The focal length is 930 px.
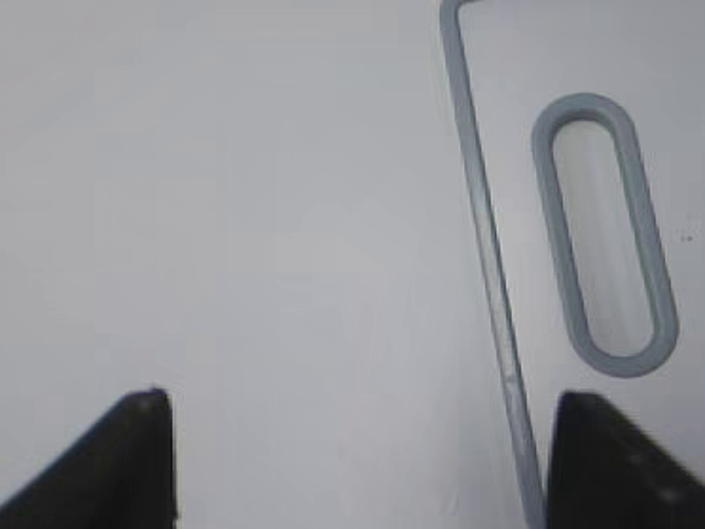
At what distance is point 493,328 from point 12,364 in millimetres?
205

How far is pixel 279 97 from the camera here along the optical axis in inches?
15.76

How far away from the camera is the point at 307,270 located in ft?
1.27

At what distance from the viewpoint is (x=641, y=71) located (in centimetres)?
37.1

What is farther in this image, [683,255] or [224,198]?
[224,198]

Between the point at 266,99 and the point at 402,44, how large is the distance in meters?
0.06

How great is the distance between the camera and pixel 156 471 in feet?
0.36

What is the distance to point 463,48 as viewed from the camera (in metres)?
0.39

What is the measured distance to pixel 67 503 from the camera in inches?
3.55

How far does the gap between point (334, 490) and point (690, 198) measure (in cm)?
17.8

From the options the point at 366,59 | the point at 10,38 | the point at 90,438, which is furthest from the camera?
the point at 10,38

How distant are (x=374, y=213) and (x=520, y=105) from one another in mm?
74

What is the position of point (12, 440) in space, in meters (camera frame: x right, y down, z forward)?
(-0.143, 0.074, 0.396)

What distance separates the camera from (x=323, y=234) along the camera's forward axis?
0.39 m

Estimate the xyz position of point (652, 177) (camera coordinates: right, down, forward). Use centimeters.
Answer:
(11.7, -3.4, 36.4)

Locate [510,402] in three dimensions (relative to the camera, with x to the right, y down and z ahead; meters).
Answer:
(0.061, 0.053, 0.361)

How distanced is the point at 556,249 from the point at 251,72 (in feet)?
0.50

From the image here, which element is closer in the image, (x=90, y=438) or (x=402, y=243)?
(x=90, y=438)

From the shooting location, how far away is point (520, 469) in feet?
1.17

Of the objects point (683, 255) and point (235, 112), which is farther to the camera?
point (235, 112)

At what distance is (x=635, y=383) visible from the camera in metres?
0.35

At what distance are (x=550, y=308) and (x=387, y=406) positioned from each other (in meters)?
0.07

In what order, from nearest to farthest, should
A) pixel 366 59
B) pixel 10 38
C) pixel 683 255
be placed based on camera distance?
pixel 683 255, pixel 366 59, pixel 10 38
